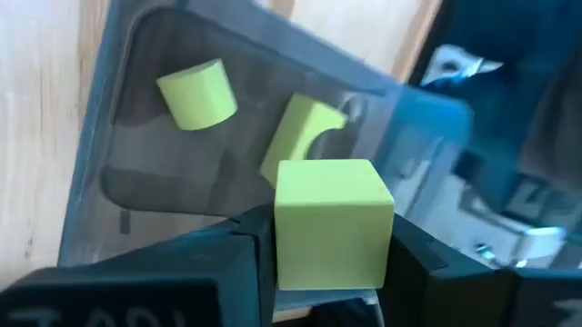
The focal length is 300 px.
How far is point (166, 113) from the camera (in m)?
0.17
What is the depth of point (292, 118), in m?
0.19
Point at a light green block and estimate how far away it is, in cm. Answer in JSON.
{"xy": [334, 203], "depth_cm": 7.5}
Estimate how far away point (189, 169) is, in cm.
18.9
